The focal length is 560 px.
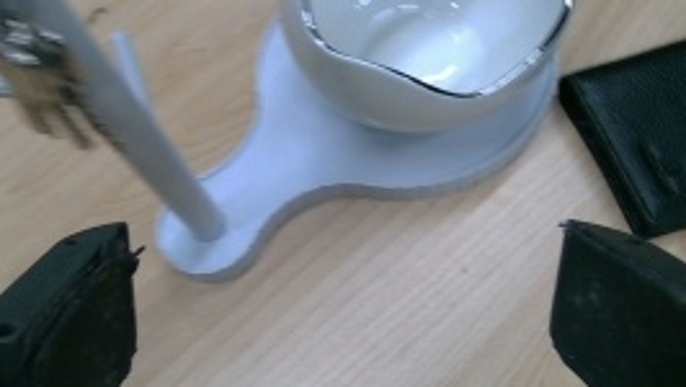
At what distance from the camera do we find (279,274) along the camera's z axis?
292mm

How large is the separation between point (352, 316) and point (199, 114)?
15.7 cm

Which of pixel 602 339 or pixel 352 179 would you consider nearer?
pixel 602 339

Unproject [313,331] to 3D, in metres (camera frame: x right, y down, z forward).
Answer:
(-0.015, 0.069, 0.277)

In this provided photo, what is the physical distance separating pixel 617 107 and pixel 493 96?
3.51 inches

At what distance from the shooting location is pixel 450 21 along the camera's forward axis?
0.329m

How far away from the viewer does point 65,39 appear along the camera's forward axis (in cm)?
15.7

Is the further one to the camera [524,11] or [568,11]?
[524,11]

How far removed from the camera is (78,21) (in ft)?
0.532

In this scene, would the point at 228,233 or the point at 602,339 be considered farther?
the point at 228,233

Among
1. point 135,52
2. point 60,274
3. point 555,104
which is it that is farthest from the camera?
point 135,52

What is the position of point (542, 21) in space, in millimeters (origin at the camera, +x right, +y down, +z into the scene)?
(92, -79, 275)

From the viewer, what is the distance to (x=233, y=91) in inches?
13.69

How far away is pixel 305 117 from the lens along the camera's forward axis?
1.043ft

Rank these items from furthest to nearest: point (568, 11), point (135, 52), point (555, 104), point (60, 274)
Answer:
point (135, 52) > point (555, 104) > point (568, 11) > point (60, 274)

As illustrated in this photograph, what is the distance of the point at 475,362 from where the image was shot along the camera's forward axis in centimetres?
26.4

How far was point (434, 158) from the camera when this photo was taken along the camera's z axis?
299 millimetres

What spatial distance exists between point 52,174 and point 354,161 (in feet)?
0.624

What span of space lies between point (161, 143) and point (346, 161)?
114 mm

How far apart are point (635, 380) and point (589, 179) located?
0.764 ft

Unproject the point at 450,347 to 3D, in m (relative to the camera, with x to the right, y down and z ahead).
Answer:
(0.050, 0.073, 0.268)

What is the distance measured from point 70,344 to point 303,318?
21.3 centimetres

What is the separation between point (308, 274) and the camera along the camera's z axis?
11.44 inches
